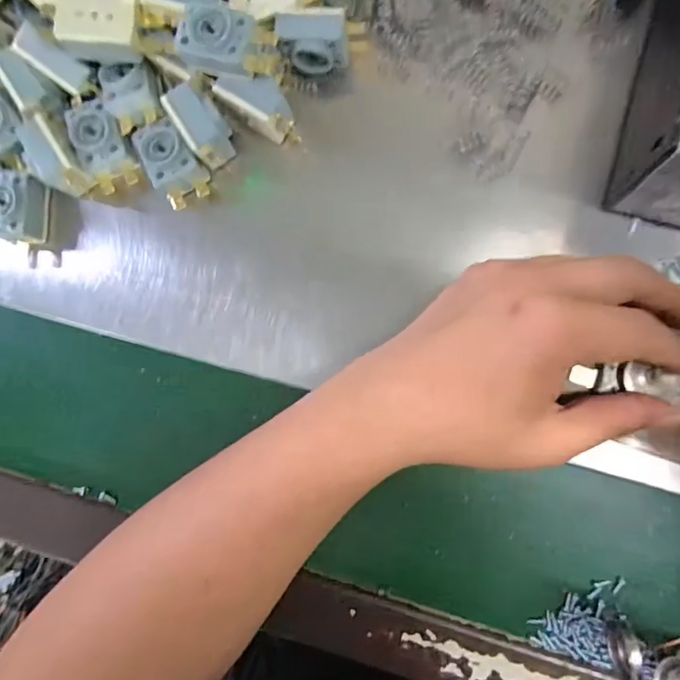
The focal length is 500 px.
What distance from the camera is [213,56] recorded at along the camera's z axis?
0.255 metres

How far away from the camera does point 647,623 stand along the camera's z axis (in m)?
0.253

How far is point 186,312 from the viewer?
292mm

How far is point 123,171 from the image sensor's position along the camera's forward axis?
0.292 metres

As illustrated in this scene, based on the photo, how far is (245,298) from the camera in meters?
0.285

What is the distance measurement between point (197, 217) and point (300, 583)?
0.213 metres

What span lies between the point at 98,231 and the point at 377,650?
28.7 centimetres

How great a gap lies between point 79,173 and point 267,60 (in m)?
0.122

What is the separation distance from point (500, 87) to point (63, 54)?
0.786 ft

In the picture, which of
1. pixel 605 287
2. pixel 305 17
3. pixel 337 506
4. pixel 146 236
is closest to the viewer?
pixel 605 287

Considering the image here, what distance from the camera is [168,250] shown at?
0.296m

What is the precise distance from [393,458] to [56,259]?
0.237 meters

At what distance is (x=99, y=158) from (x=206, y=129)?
0.065 metres

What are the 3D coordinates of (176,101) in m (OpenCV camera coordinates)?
(-0.086, -0.127, 0.271)

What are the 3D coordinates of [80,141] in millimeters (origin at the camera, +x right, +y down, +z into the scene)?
(-140, -109, 285)

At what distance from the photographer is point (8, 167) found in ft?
1.010

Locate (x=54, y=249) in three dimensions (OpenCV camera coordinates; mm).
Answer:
(-167, -54, 311)

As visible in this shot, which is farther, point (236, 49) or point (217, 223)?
point (217, 223)

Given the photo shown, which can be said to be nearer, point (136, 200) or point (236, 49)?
point (236, 49)

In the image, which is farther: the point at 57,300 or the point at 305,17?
the point at 57,300

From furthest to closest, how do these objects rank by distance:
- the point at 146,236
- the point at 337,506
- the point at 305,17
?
1. the point at 146,236
2. the point at 305,17
3. the point at 337,506

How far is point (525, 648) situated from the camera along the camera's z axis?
0.267 metres

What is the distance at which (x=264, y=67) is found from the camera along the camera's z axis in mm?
269
